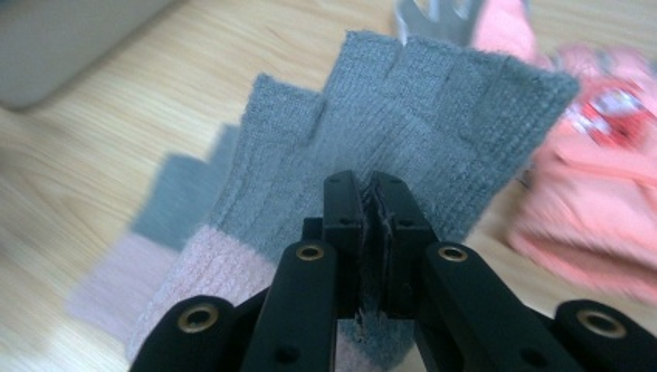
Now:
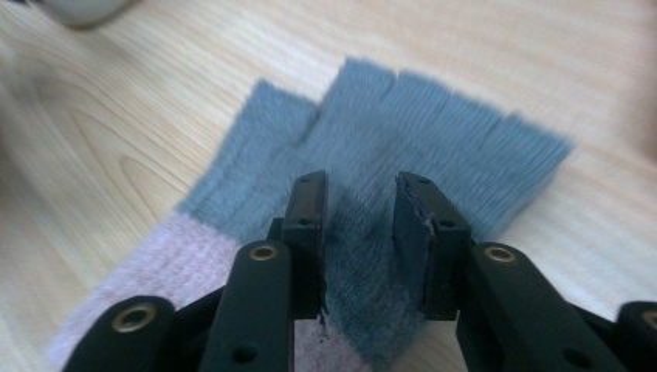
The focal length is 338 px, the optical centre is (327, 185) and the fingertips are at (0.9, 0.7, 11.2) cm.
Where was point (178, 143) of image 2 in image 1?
[109, 184]
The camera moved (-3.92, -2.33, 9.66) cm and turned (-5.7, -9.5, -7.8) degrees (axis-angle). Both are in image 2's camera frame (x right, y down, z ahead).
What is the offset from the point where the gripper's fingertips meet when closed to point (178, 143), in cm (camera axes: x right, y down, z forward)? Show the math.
Match in image 1: (109, 184)
Lens distortion: small
With the camera's turn undone = (109, 184) rotated by (5.7, 9.5, 7.8) degrees = (184, 128)
Disparity in y = 128 - 143 = -15 px
Pixels from centre = 128 - 185 = -57 px
Depth = (focal length * move down - pixels from centre * move ahead) / disparity = (338 * (-2.33) - (-57) * 9.66) / (-15) = (-787.54 - (-550.62)) / (-15) = -236.92 / (-15) = 15.8 cm
Right of the camera = (x - centre x) * depth / focal length = (178 - 327) * 15.8 / 338 = -7.0 cm
Down from the camera = (y - centre y) * depth / focal length = (143 - 185) * 15.8 / 338 = -2.0 cm
Offset = (right, down, depth) - fingertips = (-7.0, -2.0, 15.8) - (0.9, 0.7, 11.2) = (-7.9, -2.7, 4.6) cm
Is that point where the fingertips would close? no
